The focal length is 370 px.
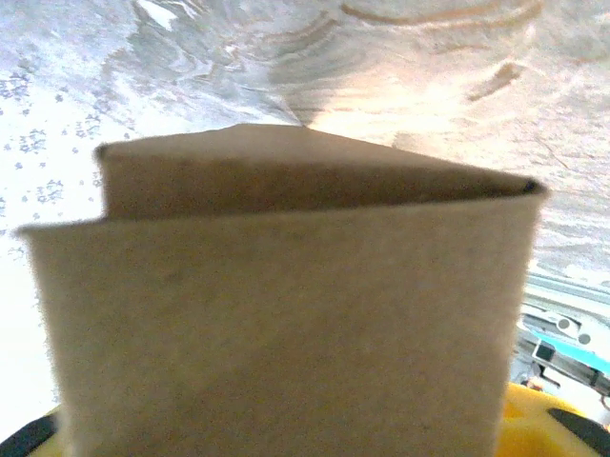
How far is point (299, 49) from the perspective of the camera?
0.465 ft

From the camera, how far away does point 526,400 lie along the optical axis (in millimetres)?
65

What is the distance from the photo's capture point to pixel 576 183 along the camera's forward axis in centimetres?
13.8

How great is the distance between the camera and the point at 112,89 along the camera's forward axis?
1.264 feet

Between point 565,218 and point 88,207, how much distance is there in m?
0.712

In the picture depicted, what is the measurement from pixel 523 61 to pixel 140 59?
0.235 meters

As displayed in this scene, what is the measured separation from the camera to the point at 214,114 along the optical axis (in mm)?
290

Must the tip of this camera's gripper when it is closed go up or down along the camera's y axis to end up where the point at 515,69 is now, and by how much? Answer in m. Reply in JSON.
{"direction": "up", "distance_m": 0.079}

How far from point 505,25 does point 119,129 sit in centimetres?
71.0

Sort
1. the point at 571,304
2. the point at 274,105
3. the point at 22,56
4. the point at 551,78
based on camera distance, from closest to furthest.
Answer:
the point at 551,78 → the point at 274,105 → the point at 571,304 → the point at 22,56

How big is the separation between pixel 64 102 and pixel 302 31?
662 mm

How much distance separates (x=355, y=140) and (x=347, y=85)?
0.042 meters

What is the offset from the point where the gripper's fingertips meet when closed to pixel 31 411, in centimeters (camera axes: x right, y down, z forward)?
(-47.2, 27.9, 54.0)

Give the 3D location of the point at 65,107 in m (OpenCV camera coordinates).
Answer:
(-0.412, -0.209, 0.630)

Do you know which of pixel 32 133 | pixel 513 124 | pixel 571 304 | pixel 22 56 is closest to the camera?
pixel 513 124

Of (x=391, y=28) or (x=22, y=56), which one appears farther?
(x=22, y=56)

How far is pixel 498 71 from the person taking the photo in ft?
0.340

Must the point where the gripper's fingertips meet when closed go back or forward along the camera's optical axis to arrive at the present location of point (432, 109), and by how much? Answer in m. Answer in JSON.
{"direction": "forward", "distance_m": 0.044}

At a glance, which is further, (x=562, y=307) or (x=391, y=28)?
(x=562, y=307)

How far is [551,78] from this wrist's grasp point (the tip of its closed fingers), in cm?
9.8

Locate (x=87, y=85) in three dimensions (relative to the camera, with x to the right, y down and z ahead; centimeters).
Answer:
(-25.9, -17.0, 43.6)

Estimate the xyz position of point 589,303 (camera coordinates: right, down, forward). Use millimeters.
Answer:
(218, 57, 283)

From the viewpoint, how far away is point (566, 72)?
0.092 metres

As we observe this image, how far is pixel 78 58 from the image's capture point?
1.071 ft

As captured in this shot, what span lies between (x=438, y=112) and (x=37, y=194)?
70.8 centimetres

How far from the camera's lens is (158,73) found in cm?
25.8

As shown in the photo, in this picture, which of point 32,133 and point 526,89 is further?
point 32,133
